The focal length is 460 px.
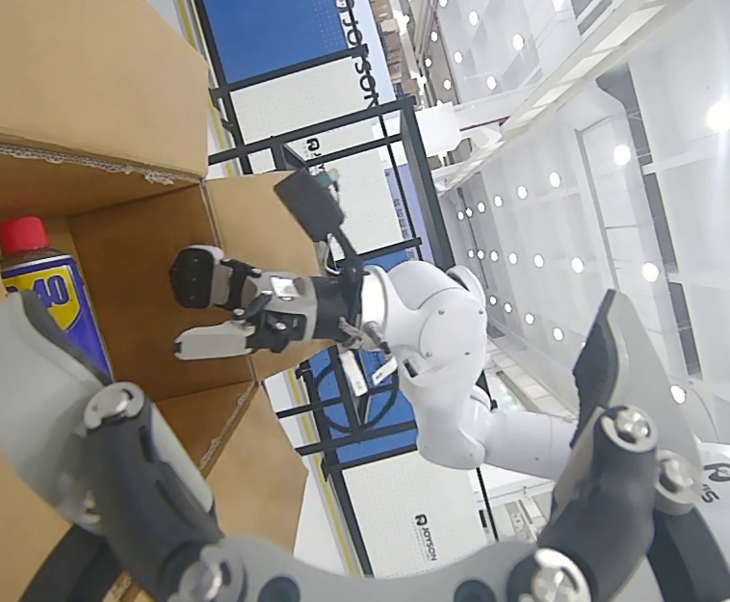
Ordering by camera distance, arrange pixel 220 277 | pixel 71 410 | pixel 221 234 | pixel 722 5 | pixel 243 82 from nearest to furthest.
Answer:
pixel 71 410 → pixel 220 277 → pixel 221 234 → pixel 243 82 → pixel 722 5

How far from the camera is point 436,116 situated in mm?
6003

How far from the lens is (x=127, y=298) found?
1.629 ft

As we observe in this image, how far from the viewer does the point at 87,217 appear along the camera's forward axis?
1.572 feet

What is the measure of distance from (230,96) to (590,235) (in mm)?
4800

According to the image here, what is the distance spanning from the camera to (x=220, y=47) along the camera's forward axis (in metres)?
3.015

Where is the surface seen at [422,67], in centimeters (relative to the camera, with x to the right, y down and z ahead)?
(79.5, -324.3, 620.5)

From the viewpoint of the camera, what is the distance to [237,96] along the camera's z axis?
3077 millimetres

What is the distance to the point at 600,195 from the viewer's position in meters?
5.648

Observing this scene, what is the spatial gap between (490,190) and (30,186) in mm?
7072

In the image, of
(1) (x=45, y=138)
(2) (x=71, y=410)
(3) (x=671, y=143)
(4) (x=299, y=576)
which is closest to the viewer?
(4) (x=299, y=576)

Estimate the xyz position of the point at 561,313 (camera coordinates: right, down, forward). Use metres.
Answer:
(2.860, 0.184, 6.617)

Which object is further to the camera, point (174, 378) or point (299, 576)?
point (174, 378)

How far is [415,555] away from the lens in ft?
11.537

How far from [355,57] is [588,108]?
12.344 feet

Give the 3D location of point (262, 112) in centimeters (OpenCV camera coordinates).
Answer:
(-70.1, -128.6, 308.8)

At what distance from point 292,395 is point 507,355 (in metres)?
4.479

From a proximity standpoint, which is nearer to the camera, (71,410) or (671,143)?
(71,410)

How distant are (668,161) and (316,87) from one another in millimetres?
3971

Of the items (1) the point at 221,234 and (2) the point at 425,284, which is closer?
(2) the point at 425,284

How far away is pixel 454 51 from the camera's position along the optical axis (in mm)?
6188

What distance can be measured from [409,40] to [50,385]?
23.219ft

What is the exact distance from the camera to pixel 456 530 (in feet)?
11.403
